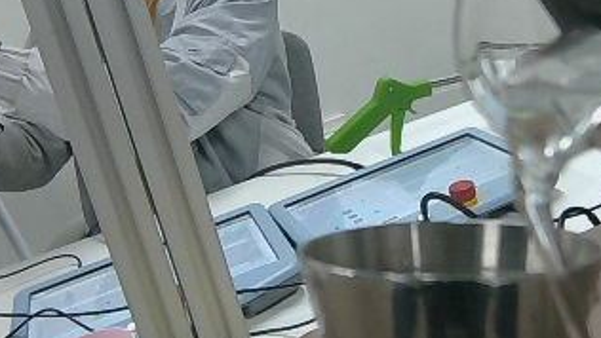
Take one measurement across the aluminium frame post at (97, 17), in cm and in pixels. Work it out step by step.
Real span ~ 5.9 cm
Opposite edges: (37, 38), (144, 2)
Apparent span = sqrt((144 - 37)**2 + (38 - 2)**2) = 113 px
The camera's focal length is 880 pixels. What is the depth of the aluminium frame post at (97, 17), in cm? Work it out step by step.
Depth = focal length * real span / apparent span = 880 * 5.9 / 113 = 45.9 cm
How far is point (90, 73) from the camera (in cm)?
49.0
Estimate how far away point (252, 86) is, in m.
1.32
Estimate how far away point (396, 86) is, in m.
1.18
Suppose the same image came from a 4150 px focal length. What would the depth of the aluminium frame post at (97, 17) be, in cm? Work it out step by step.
Depth = focal length * real span / apparent span = 4150 * 5.9 / 113 = 216.7 cm
